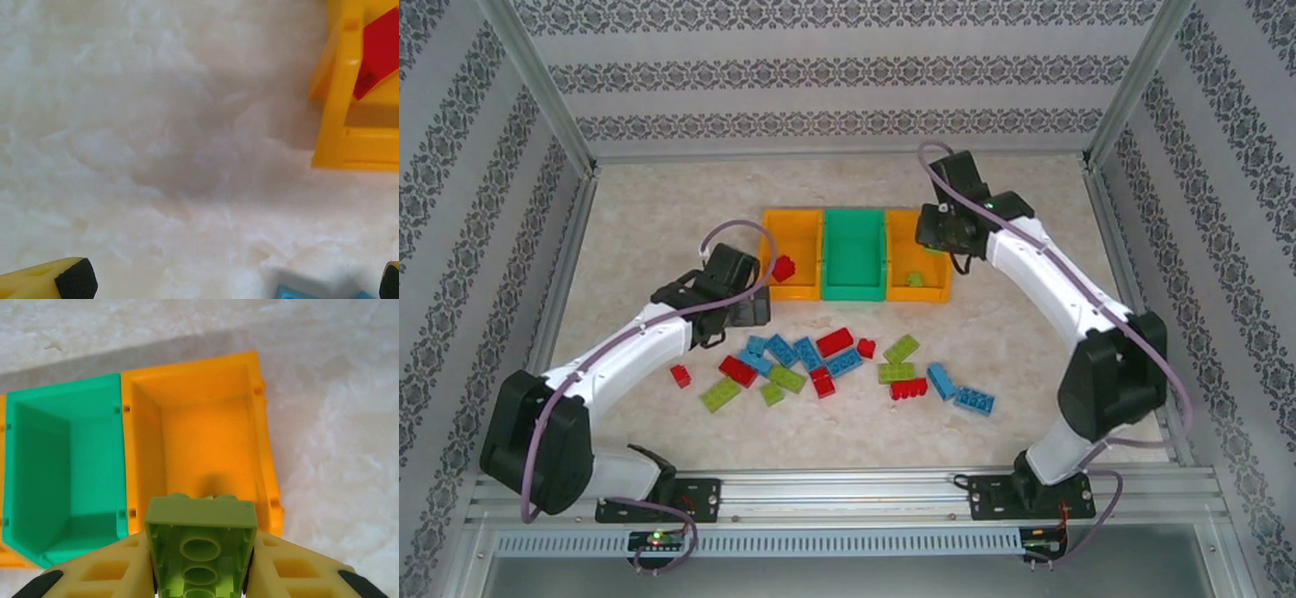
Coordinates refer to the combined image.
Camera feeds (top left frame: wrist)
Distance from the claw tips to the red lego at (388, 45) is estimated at 15.7 centimeters.
